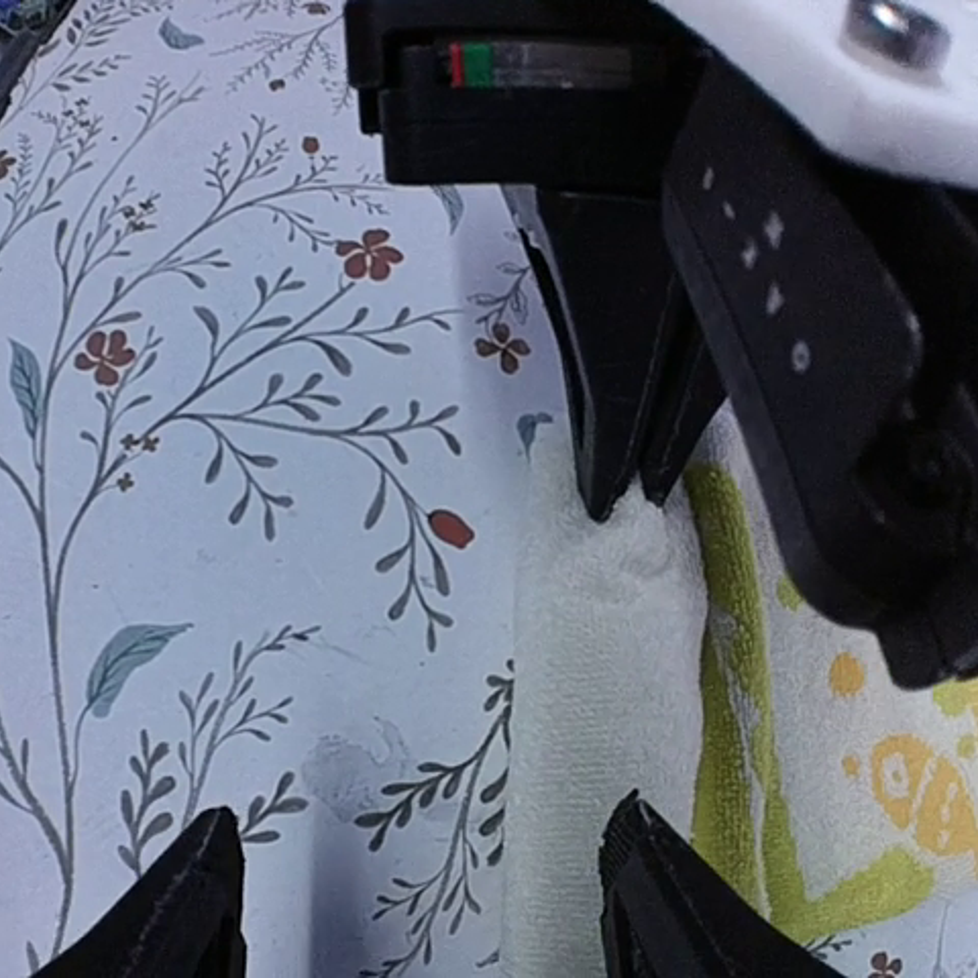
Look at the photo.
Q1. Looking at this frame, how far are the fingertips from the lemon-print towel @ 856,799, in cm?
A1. 12.2 centimetres

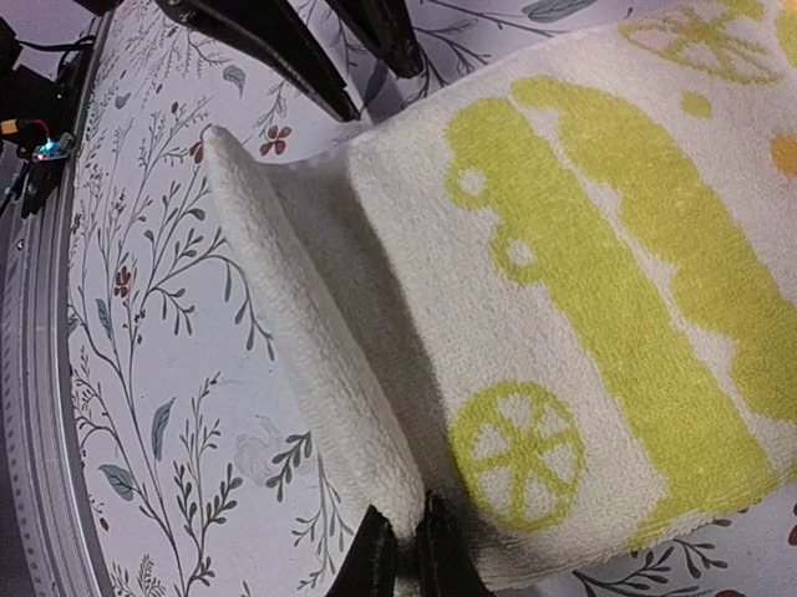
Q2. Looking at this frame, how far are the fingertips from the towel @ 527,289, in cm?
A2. 6.0 centimetres

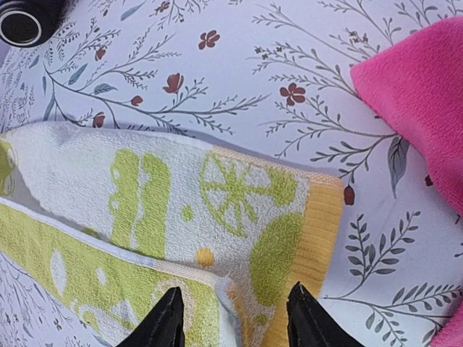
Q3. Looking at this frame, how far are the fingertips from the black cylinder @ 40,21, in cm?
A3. 36.2 centimetres

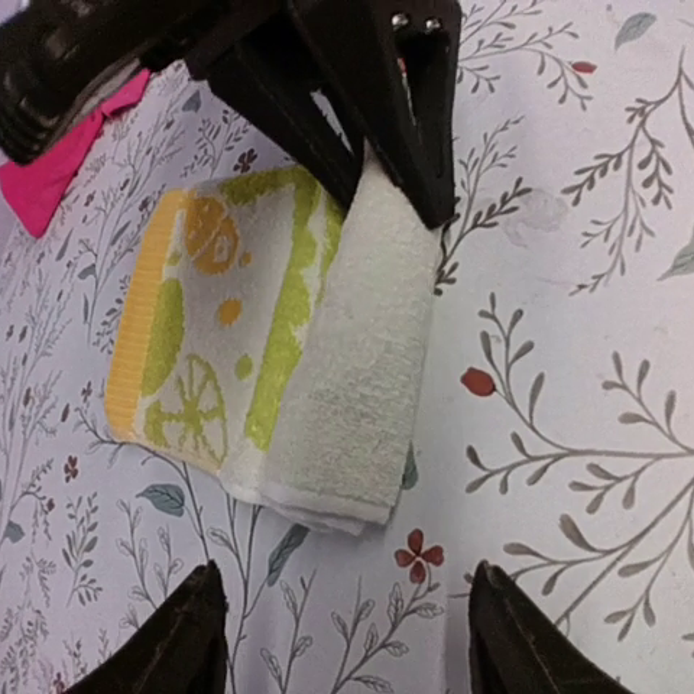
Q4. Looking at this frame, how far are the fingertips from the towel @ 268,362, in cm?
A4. 8.8 centimetres

